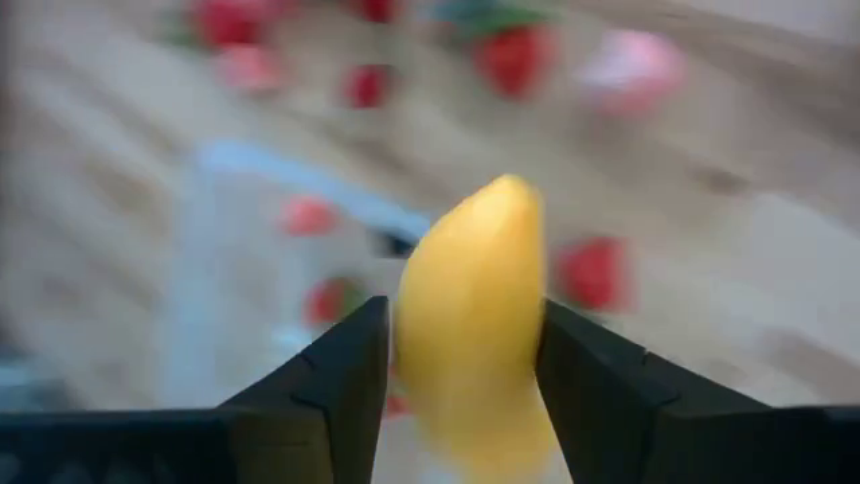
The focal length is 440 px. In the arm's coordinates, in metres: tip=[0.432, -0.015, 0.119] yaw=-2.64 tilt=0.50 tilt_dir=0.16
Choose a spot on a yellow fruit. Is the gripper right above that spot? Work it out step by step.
Yellow fruit: pixel (470, 297)
Spot straight below the gripper: (470, 317)
Gap right in the image ≈ 0.007 m
Gap up in the image ≈ 0.010 m
Image right, in the arm's axes = (cos(yaw), sin(yaw)) = (cos(-2.64), sin(-2.64)) = (-0.877, -0.481)
Image up, in the arm's axes = (-sin(yaw), cos(yaw)) = (0.481, -0.877)
Move = gap right · image right + gap up · image up = 0.007 · (-0.877, -0.481) + 0.010 · (0.481, -0.877) = (-0.001, -0.012) m
Goal = tip + move = (0.432, -0.015) + (-0.001, -0.012) = (0.431, -0.027) m
Distance to move = √((-0.001)² + (-0.012)²) = 0.012 m
Lined up (within 0.02 m)? 0.012 < 0.02, so yes
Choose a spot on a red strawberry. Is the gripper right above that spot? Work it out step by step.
Red strawberry: pixel (512, 54)
Spot straight below the gripper: (470, 317)
Gap right in the image ≈ -0.019 m, ignoring height (the point only appears right of the landing spot because of the viewpoint)
Gap up in the image ≈ 0.081 m
Image right, in the arm's axes = (cos(yaw), sin(yaw)) = (cos(-2.64), sin(-2.64)) = (-0.877, -0.481)
Image up, in the arm's axes = (-sin(yaw), cos(yaw)) = (0.481, -0.877)
Move = gap right · image right + gap up · image up = -0.019 · (-0.877, -0.481) + 0.081 · (0.481, -0.877) = (0.056, -0.062) m
Goal = tip + move = (0.432, -0.015) + (0.056, -0.062) = (0.488, -0.077) m
Distance to move = √(0.056² + (-0.062)²) = 0.084 m
Lined up (within 0.02 m)? 0.084 ≥ 0.02, so no
